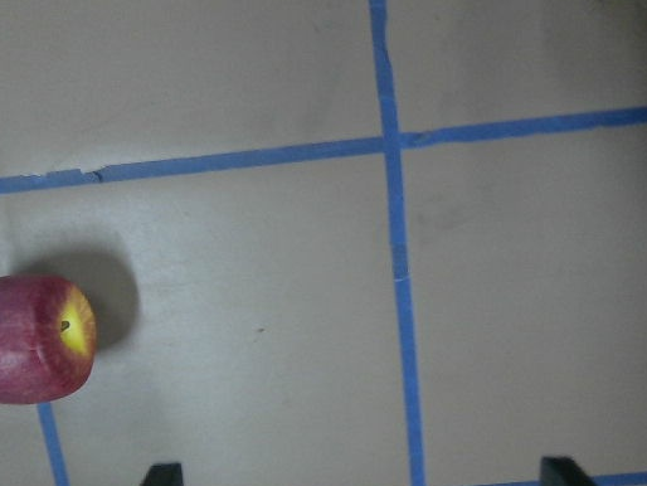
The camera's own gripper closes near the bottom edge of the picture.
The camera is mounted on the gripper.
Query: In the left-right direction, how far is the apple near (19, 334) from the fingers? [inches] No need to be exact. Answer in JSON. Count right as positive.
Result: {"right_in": -7}
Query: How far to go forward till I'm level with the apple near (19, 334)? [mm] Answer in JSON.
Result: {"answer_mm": 157}
